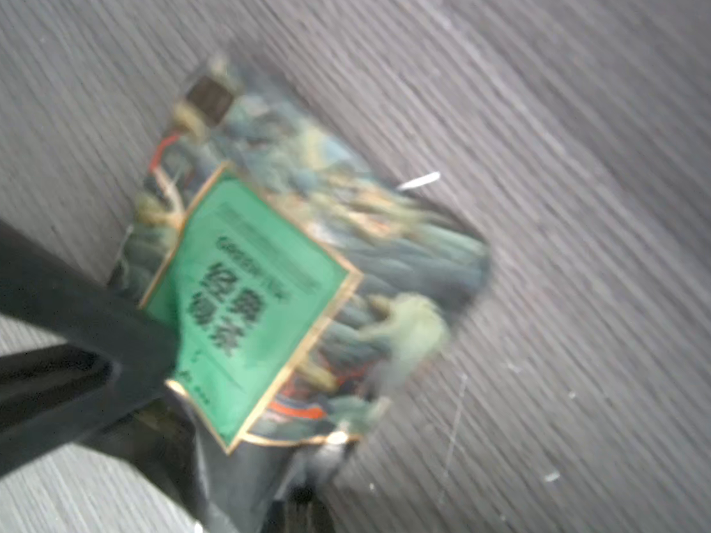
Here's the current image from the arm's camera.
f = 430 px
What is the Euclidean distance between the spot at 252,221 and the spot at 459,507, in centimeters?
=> 6.6 cm
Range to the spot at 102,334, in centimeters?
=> 7.6 cm
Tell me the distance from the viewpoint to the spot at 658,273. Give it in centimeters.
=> 7.9 cm
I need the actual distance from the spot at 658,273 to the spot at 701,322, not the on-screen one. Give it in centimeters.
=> 1.0 cm
